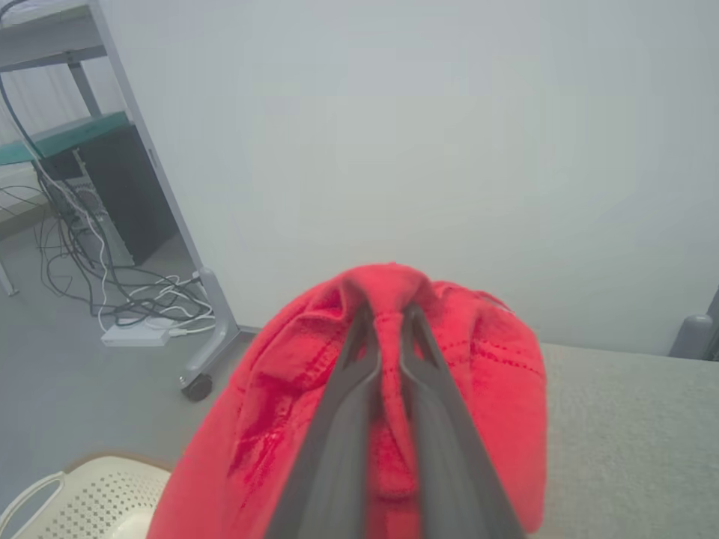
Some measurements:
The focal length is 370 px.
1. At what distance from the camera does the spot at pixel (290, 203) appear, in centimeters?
roughly 70.3 centimeters
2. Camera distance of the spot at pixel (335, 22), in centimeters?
roughly 51.2 centimeters
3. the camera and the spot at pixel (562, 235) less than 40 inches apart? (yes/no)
yes
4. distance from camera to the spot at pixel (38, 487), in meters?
roughly 0.530 meters
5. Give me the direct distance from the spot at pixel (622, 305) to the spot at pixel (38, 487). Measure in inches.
roughly 36.7 inches
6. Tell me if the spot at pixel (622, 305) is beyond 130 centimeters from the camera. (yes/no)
no
